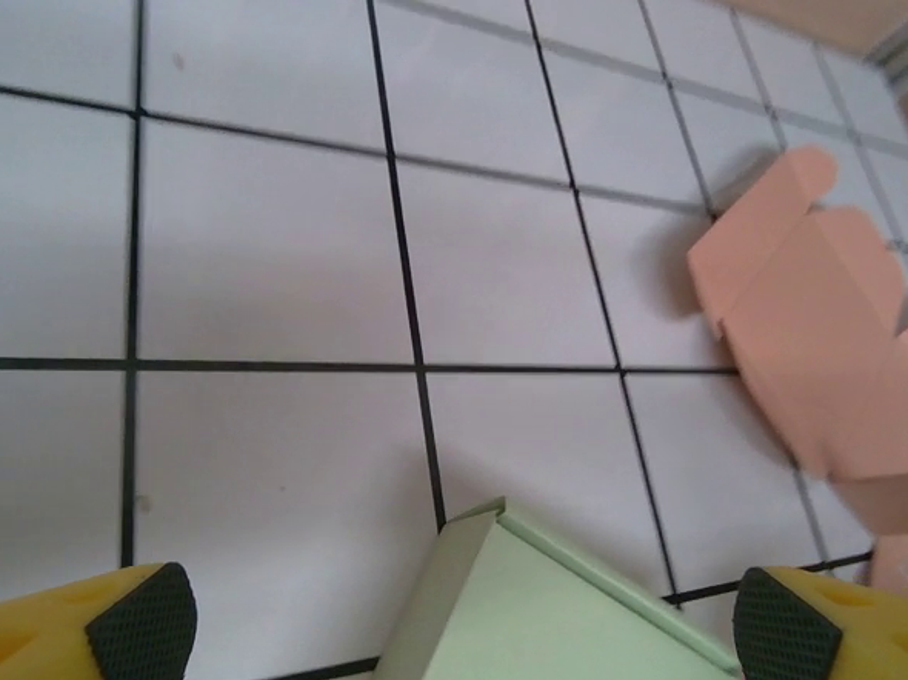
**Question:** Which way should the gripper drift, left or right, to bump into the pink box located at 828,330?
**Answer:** right

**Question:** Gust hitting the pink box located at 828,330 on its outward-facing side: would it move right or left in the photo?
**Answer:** left

